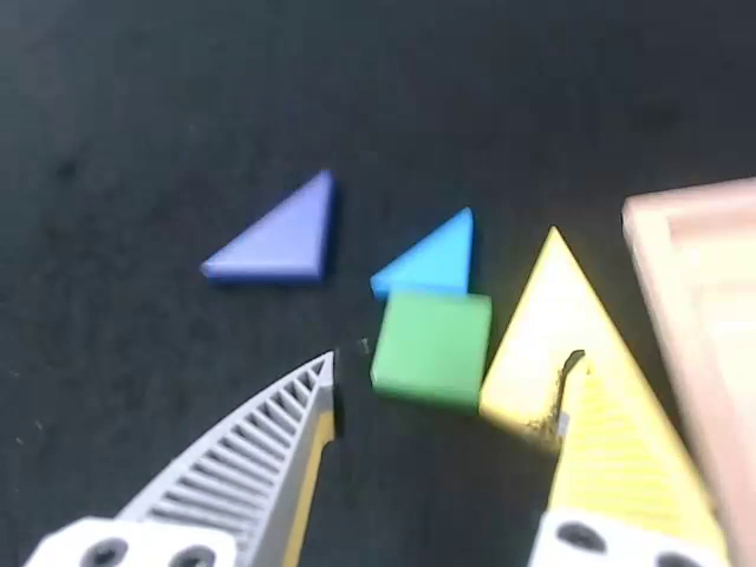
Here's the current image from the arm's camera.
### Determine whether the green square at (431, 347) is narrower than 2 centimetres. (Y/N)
N

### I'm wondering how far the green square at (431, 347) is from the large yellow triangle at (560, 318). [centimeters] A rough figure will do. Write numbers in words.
four centimetres

